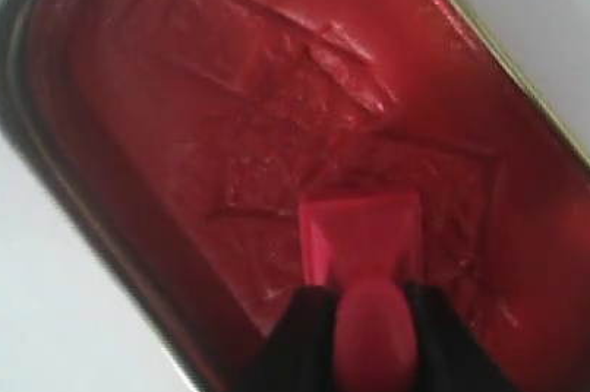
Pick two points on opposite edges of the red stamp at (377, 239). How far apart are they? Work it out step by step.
Real size ≈ 1.9 cm
Edges: (302, 246), (421, 236)
Size in pixels = sqrt((421 - 302)^2 + (246 - 236)^2) = 119 px
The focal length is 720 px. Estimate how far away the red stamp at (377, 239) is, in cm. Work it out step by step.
Depth = focal length * real size / size in pixels = 720 * 1.9 / 119 = 11.5 cm
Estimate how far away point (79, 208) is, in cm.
16.6
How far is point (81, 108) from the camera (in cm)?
16.0
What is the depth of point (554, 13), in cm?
16.5
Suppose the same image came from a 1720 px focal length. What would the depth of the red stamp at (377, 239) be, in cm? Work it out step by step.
Depth = focal length * real size / size in pixels = 1720 * 1.9 / 119 = 27.5 cm
